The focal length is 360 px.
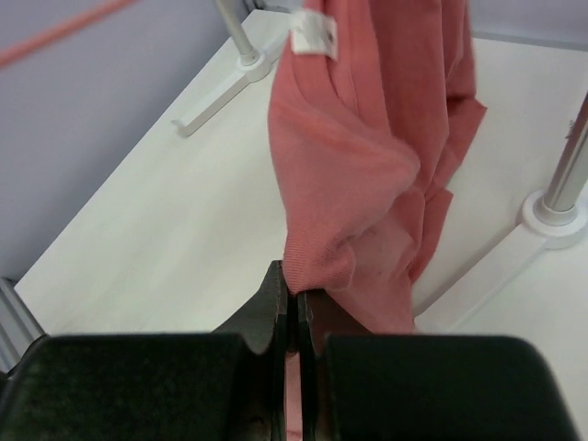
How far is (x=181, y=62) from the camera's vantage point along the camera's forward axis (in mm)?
716

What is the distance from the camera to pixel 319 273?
0.366ft

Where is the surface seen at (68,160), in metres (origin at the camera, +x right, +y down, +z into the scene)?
(-0.398, -0.106, 0.635)

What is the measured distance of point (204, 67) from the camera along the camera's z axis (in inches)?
28.36

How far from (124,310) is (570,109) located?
62.3 cm

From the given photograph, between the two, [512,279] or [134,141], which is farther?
[134,141]

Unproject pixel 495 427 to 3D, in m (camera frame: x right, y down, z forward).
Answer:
(0.017, 0.017, 0.029)

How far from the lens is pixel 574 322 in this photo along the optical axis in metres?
0.318

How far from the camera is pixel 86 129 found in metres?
0.636

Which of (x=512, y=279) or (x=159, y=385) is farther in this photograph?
(x=512, y=279)

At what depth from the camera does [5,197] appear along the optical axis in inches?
23.17

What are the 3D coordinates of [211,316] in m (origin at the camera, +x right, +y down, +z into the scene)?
(-0.104, 0.121, 0.453)

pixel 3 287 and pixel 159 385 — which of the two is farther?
pixel 3 287

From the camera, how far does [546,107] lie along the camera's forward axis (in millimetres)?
426

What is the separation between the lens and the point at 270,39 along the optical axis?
2.139 feet

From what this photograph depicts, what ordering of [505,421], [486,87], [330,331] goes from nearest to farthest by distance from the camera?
[505,421] < [330,331] < [486,87]

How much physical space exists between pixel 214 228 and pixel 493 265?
353 millimetres

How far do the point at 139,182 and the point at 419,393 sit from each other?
2.167ft

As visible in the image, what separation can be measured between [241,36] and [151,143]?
250 millimetres

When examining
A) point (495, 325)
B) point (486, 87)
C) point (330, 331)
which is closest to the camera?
point (330, 331)

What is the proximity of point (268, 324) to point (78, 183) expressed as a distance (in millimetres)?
706

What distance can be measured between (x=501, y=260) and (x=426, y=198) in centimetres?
9.6

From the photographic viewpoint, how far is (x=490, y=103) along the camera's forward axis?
455mm
